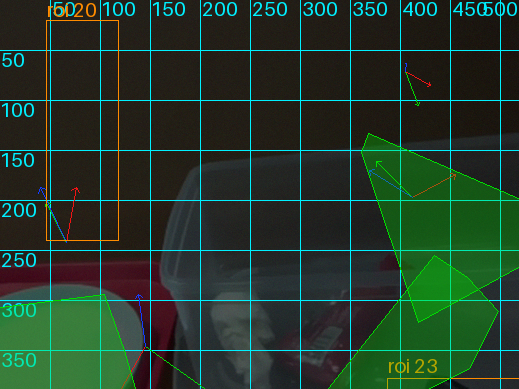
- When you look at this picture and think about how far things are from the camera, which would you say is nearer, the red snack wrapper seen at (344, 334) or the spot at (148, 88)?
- The red snack wrapper seen at (344, 334).
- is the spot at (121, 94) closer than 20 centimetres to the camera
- No.
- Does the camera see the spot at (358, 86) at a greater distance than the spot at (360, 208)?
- Yes.
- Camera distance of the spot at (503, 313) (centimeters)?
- 28.1 centimetres.
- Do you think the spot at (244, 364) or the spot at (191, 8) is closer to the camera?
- The spot at (244, 364).
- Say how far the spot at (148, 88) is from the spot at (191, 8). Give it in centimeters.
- 9.9 centimetres.
